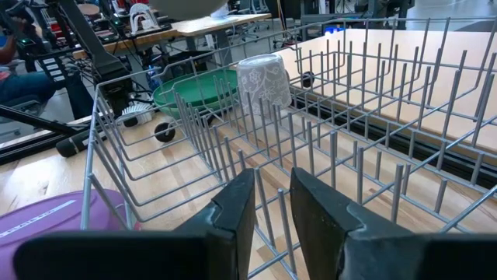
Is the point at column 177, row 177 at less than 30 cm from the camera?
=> No
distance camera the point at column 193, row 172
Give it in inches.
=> It's roughly 17.1 in from the lens.
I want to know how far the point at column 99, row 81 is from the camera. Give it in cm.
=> Roughly 62.9 cm.
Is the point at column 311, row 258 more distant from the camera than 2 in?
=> Yes
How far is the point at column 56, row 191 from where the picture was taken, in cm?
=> The point at column 56, row 191 sits about 48.8 cm away.
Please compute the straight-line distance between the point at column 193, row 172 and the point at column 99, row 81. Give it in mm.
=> That's roughly 398 mm.
